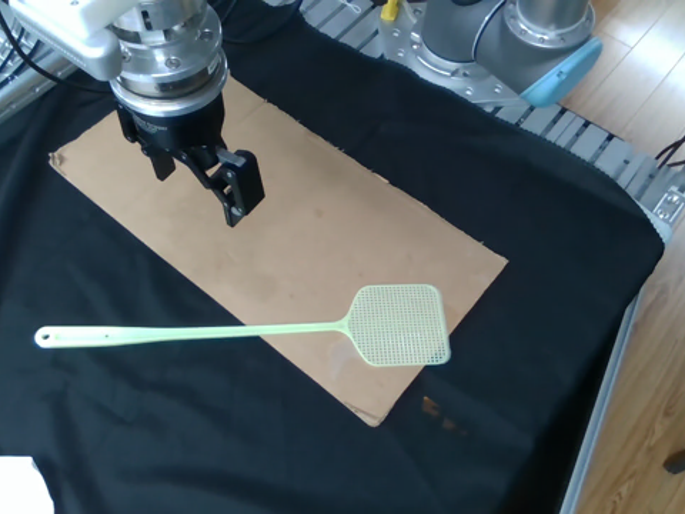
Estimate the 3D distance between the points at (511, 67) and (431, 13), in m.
0.154
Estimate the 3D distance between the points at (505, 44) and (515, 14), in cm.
4.5
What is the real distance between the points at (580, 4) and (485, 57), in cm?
16.3
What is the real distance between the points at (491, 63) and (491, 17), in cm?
6.0
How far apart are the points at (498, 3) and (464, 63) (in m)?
0.119
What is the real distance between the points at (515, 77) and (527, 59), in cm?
4.0
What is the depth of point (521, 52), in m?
0.854
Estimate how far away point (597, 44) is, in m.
0.847
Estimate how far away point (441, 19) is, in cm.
94.4
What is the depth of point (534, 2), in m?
0.791
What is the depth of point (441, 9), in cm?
93.1
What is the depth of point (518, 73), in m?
0.885
